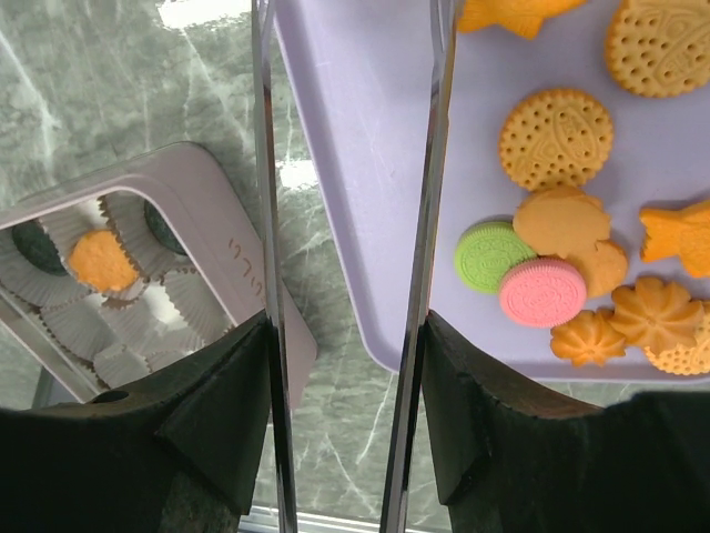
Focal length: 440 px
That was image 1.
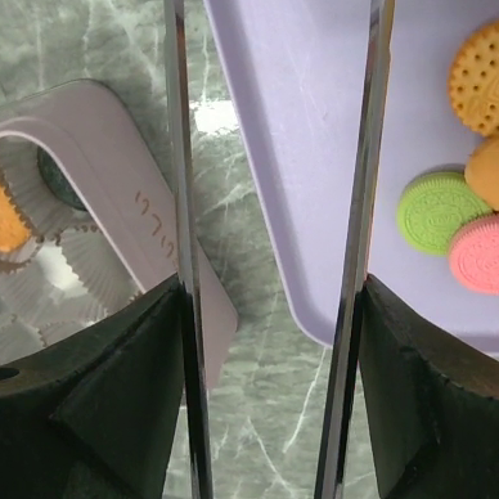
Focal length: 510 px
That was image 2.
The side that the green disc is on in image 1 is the right.
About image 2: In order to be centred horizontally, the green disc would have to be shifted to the left.
